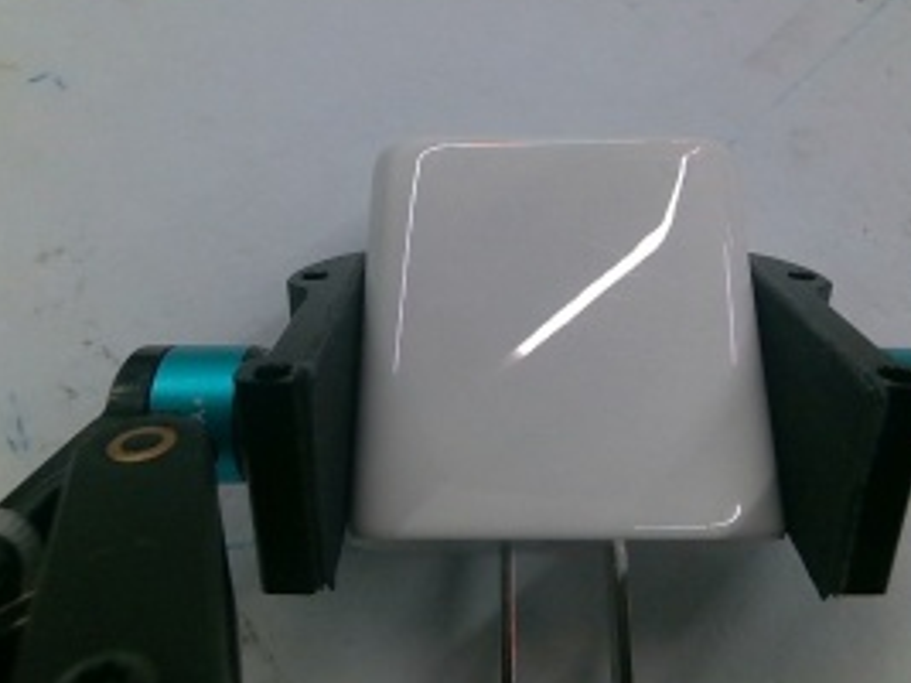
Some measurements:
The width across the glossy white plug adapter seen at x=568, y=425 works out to 4.1 cm.
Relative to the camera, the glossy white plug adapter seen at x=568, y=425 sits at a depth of 7.3 cm.
